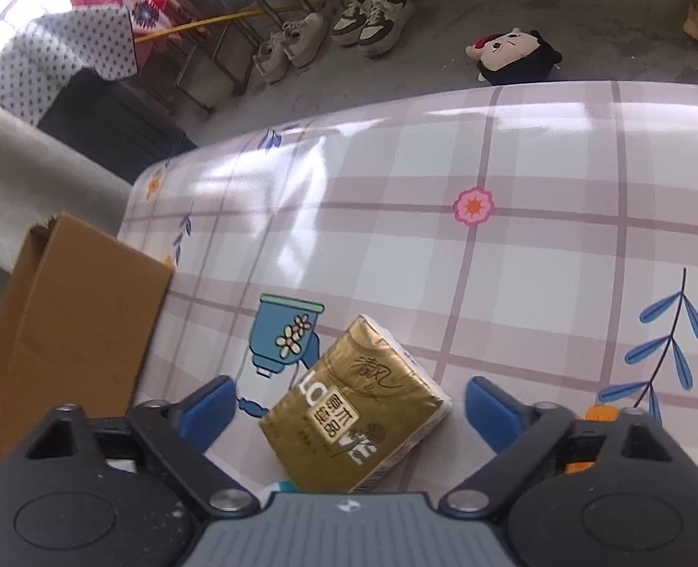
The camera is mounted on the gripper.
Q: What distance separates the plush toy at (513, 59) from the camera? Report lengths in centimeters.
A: 68.8
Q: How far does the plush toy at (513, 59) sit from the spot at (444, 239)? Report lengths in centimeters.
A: 70.8
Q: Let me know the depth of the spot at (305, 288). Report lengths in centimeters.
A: 25.1
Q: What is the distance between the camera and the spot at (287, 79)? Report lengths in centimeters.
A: 124.2
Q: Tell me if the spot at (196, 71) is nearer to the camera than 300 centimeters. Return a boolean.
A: true
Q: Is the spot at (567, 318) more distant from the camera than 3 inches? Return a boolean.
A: true
